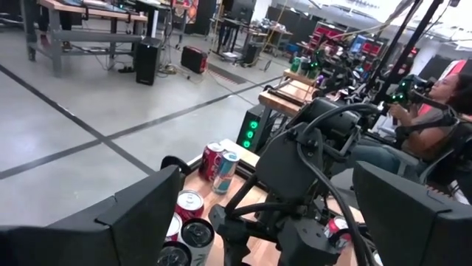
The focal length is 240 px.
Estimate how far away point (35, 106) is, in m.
2.31
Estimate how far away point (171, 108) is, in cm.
311.4
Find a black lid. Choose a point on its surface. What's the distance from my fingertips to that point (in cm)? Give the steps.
Where the fingertips would meet: at (259, 176), depth ≈ 11.0 cm
Black lid: at (197, 228), depth ≈ 38.2 cm
Ahead = object depth - fingertip depth = 38.2 - 11.0 = 27.2 cm
Right of the fingertips ≈ -7.5 cm
Down from the fingertips ≈ 13.1 cm
Straight-line distance = √(ahead² + right² + down²) = √(27.2² + (-7.5)² + 13.1²) = 31.1 cm
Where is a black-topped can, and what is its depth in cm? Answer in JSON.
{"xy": [174, 254], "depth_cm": 33.4}
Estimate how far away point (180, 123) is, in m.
2.86
